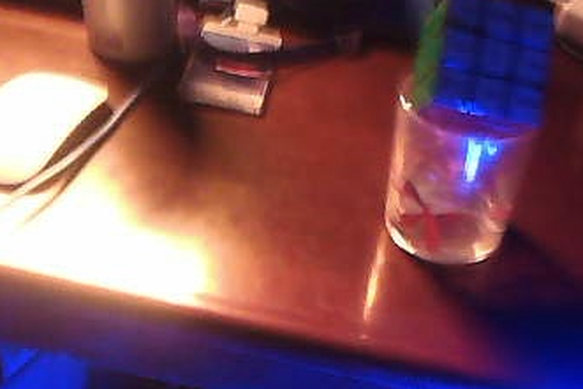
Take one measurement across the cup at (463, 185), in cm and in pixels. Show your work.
Real span ~ 7.4 cm
Edge pixels: (392, 161), (513, 202)
Span in pixels = sqrt((513 - 392)**2 + (202 - 161)**2) = 128 px
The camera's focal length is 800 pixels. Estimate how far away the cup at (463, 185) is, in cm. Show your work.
Distance = focal length * real span / span in pixels = 800 * 7.4 / 128 = 46.2 cm
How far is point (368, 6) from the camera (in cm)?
67.2
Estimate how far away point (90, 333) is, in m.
0.45
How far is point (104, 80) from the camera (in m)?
0.57
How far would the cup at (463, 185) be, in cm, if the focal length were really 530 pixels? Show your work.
Distance = focal length * real span / span in pixels = 530 * 7.4 / 128 = 30.6 cm
